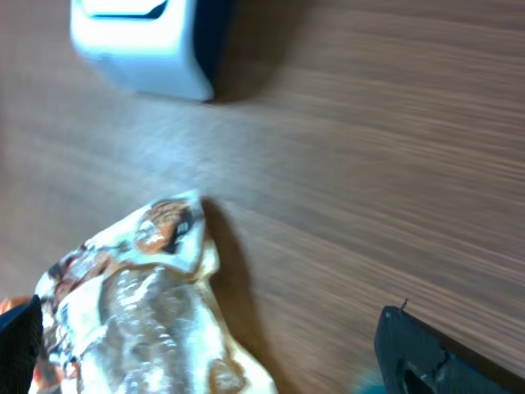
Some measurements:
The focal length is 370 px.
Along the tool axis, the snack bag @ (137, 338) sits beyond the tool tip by 87 mm.
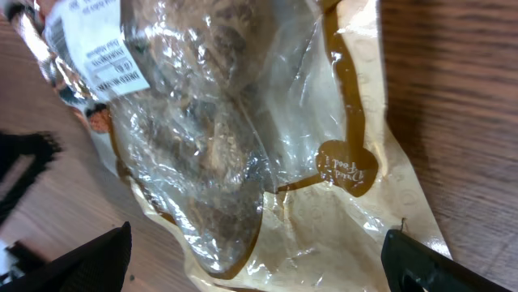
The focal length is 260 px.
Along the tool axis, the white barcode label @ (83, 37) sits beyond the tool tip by 33 mm.
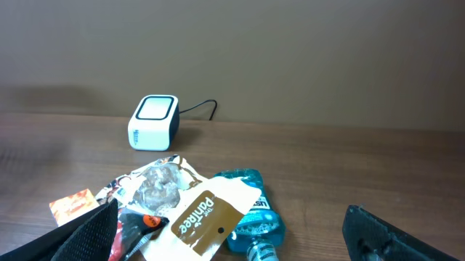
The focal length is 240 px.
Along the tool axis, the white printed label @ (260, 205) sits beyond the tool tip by 164 mm.
